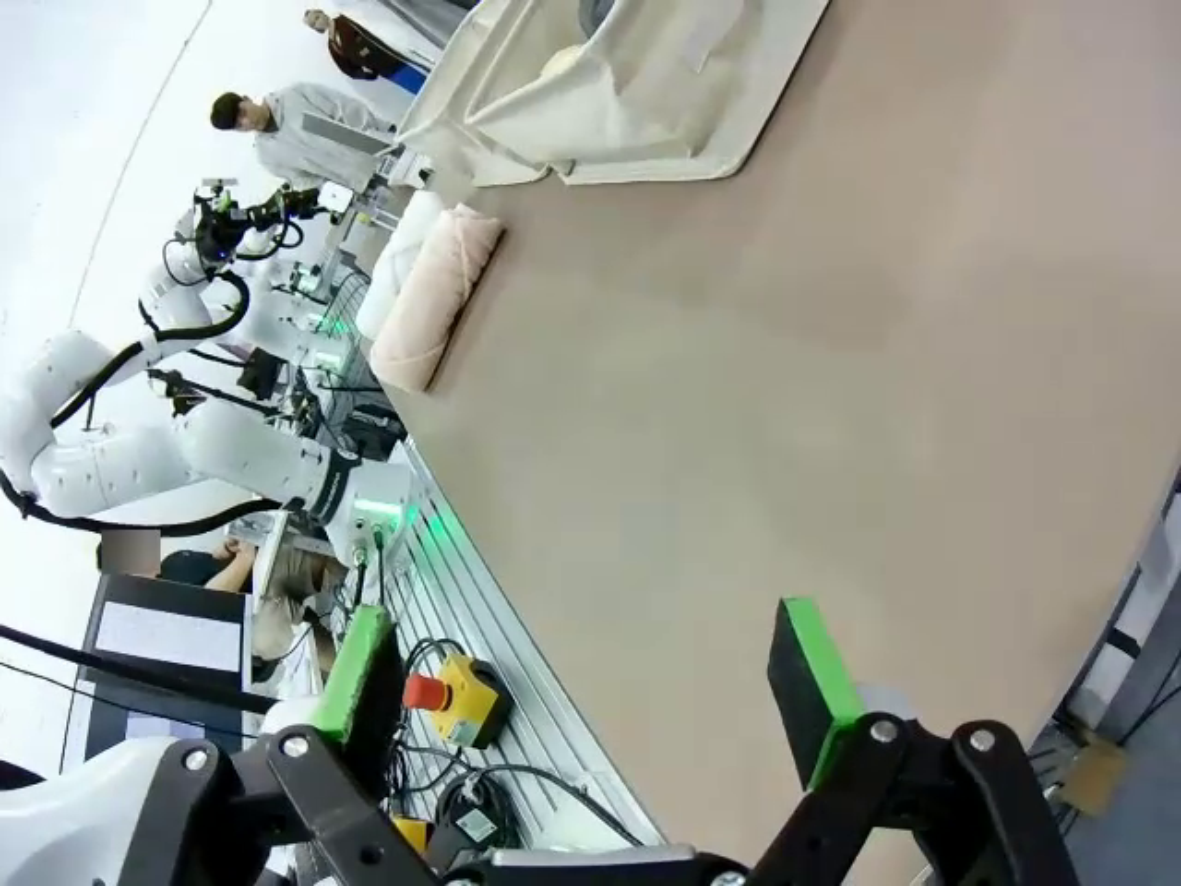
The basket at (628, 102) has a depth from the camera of 357 millimeters.
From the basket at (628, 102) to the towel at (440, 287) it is 391 millimeters.
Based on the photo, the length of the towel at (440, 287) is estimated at 216 millimeters.
